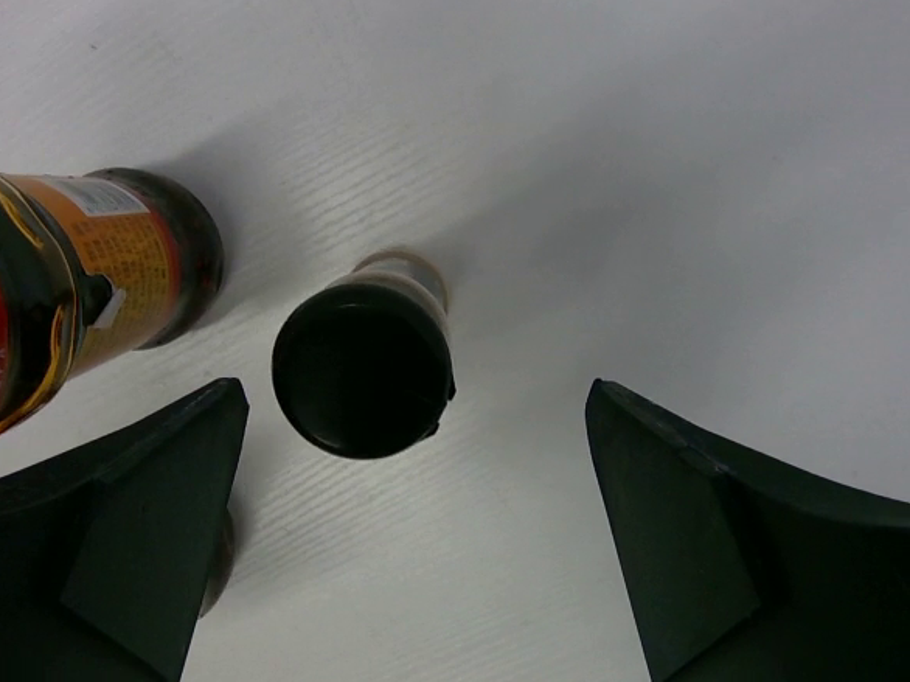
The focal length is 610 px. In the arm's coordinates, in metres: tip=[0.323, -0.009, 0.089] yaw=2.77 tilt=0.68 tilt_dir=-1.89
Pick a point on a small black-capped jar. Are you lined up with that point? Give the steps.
Small black-capped jar: at (364, 368)
Spot straight below the gripper: (412, 392)
Offset right in the picture ≈ -0.009 m
Offset up in the picture ≈ 0.009 m
Picture right, in the arm's axes = (cos(yaw), sin(yaw)) = (cos(2.77), sin(2.77)) = (-0.932, 0.363)
Picture up, in the arm's axes = (-sin(yaw), cos(yaw)) = (-0.363, -0.932)
Move = offset right * picture right + offset up * picture up = -0.009 * (-0.932, 0.363) + 0.009 * (-0.363, -0.932) = (0.005, -0.012) m
Target = tip + move = (0.323, -0.009) + (0.005, -0.012) = (0.328, -0.021) m
Length of the move = sqrt(0.005^2 + (-0.012)^2) = 0.013 m
Lined up (within 0.02 m)? 0.013 < 0.02, so yes
